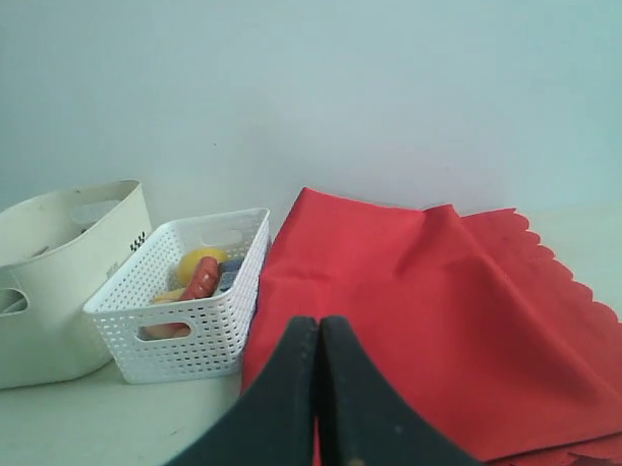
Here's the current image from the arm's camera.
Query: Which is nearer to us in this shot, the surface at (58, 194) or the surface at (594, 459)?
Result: The surface at (594, 459).
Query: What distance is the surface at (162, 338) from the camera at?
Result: 478 millimetres.
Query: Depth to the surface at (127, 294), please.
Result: 540 millimetres.
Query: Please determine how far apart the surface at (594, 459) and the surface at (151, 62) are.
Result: 608 millimetres.
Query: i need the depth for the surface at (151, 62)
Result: 633 millimetres.
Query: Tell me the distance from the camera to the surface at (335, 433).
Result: 76 millimetres.
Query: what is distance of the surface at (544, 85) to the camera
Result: 608 millimetres.
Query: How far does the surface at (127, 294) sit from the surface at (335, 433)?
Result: 505 millimetres.
